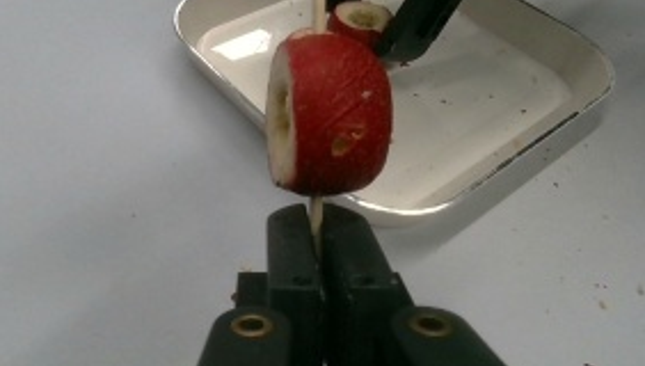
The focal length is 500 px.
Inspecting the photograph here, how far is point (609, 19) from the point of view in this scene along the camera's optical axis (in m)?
0.289

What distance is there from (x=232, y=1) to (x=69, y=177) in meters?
0.117

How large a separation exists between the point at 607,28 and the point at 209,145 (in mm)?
221

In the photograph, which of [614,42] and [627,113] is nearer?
[627,113]

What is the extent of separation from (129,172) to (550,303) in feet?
0.503

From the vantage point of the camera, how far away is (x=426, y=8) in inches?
7.85

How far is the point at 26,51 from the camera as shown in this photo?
0.215 metres

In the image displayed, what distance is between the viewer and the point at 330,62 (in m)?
0.074

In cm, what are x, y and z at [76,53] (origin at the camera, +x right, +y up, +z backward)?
(-11.2, 5.9, -21.8)

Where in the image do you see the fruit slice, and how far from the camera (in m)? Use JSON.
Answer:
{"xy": [330, 115], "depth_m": 0.072}

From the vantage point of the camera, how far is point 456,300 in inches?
6.54

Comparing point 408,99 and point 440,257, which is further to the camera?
point 408,99

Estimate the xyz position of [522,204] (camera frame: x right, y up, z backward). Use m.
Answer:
(0.074, -0.009, -0.197)

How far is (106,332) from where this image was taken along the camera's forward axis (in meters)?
0.140

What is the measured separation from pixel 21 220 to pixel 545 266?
7.17 inches

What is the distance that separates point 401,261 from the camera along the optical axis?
0.172m

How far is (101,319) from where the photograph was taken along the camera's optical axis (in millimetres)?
143

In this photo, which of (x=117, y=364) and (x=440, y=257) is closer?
(x=117, y=364)
